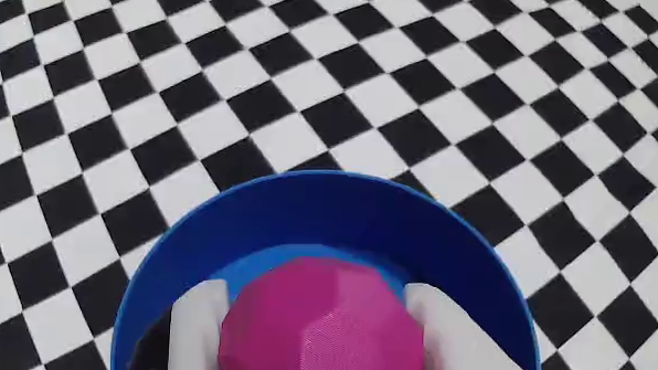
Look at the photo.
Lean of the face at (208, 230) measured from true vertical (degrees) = 2
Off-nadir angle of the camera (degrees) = 33
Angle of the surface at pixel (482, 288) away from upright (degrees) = 2
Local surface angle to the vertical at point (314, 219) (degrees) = 1
